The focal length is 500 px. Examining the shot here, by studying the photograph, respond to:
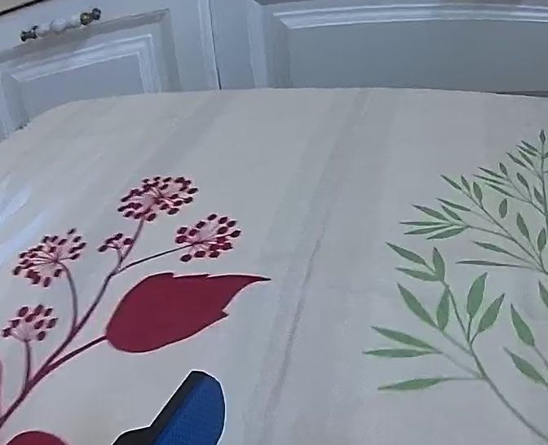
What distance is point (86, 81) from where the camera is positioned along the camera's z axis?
0.621 metres

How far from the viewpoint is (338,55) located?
0.628 meters

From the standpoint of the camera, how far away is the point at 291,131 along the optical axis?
0.385 metres

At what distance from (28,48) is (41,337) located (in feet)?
1.648

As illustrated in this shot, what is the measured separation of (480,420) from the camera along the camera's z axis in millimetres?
164

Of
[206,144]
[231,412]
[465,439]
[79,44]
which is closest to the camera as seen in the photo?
[465,439]

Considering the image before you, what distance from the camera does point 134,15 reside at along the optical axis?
579 millimetres

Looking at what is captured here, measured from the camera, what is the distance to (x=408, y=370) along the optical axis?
0.625ft

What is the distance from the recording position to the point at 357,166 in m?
0.328

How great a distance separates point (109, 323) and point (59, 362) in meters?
0.034

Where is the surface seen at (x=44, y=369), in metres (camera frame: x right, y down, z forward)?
(-0.118, 0.068, 0.223)

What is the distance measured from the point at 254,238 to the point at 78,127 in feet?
0.935

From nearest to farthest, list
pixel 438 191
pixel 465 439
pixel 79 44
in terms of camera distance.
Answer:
pixel 465 439
pixel 438 191
pixel 79 44

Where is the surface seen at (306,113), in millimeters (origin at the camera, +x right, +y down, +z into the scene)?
(25, -90, 410)

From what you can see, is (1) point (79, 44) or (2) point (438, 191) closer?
(2) point (438, 191)

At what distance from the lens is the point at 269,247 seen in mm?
270

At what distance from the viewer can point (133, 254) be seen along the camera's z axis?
0.934ft

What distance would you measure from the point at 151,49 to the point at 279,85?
0.180 m

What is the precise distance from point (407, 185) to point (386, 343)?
0.421 feet

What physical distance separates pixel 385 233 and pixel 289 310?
7.3cm

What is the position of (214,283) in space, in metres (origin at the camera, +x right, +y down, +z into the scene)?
(-0.031, 0.030, 0.252)

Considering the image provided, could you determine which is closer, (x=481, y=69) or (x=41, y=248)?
(x=41, y=248)

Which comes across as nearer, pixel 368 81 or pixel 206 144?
pixel 206 144
